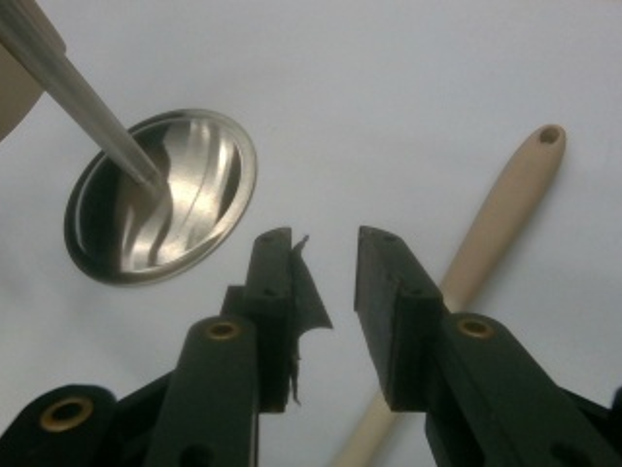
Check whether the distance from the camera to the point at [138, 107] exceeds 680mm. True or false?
false
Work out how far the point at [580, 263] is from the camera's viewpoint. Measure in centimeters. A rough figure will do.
Roughly 21cm from the viewpoint.
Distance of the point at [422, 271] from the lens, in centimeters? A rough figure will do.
The point at [422, 271] sits about 8cm away.
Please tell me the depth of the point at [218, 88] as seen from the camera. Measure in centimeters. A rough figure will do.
Roughly 33cm from the viewpoint.
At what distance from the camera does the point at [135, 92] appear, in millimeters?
It's roughly 355mm from the lens.
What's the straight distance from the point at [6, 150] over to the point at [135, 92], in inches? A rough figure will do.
Looks like 5in.
